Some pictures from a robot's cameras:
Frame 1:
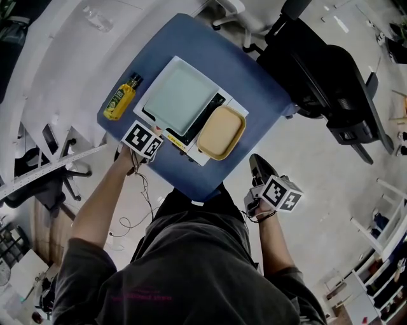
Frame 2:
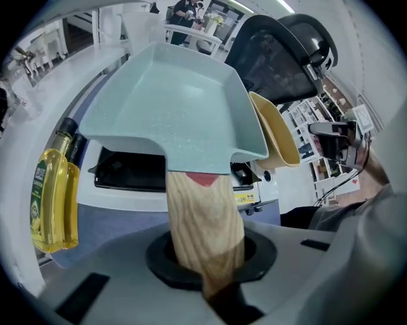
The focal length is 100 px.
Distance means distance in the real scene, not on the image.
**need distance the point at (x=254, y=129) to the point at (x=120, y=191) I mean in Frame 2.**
0.170 m

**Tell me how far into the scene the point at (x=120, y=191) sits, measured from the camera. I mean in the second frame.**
0.087 m

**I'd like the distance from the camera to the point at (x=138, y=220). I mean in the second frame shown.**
0.140 m

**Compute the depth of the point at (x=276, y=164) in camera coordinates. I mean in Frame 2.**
0.147 m

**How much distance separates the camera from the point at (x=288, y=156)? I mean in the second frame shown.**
0.188 m

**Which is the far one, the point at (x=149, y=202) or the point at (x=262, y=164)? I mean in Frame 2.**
the point at (x=262, y=164)

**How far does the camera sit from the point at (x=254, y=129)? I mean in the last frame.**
0.113 m

